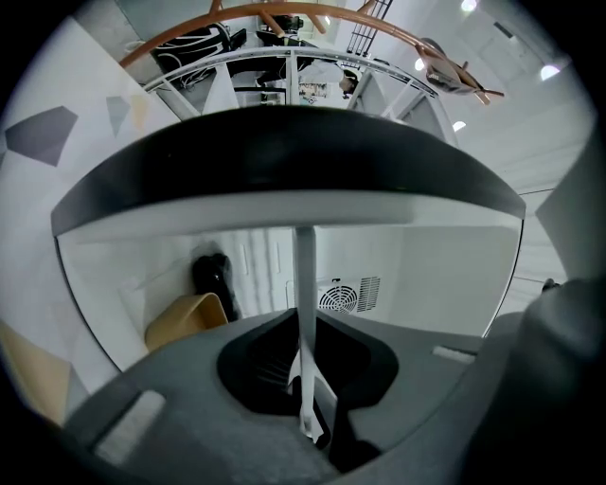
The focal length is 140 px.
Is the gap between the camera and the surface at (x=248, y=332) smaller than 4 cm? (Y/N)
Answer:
N.
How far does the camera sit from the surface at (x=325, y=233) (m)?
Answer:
Approximately 0.249 m.
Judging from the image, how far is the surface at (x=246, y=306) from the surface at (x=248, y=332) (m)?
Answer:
Approximately 0.223 m.
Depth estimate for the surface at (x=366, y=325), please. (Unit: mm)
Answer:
Approximately 72 mm.
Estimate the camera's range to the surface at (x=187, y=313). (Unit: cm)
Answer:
Approximately 11.7 cm.
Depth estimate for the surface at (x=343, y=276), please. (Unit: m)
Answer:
Approximately 0.271 m.
